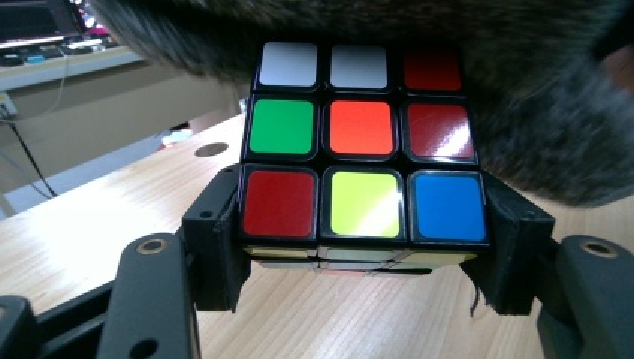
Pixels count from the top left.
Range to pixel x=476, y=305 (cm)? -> 19.9
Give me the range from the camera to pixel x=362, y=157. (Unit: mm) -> 84
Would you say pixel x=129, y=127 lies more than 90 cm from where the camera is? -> yes
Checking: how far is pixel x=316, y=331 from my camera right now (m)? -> 0.199
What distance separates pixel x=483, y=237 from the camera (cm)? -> 7.6
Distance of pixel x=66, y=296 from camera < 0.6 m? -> yes
